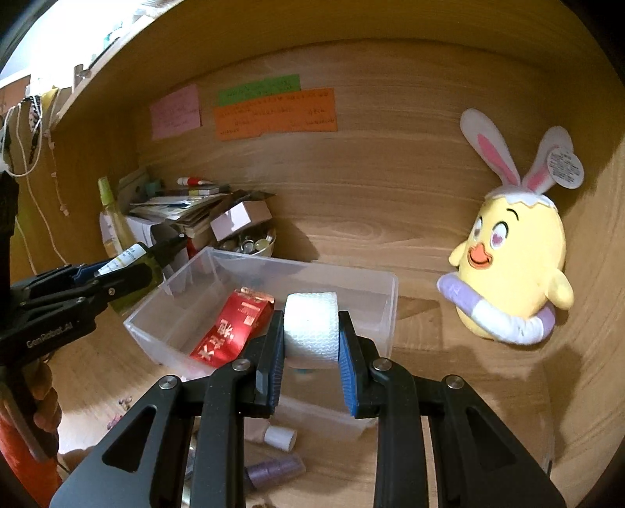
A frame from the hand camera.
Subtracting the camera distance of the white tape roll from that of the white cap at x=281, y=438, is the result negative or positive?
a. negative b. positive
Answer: b.
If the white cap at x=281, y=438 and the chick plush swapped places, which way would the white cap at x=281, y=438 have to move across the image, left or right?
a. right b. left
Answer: a.
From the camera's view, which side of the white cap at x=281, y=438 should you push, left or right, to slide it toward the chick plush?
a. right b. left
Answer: b.
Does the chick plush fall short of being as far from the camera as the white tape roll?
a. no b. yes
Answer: a.
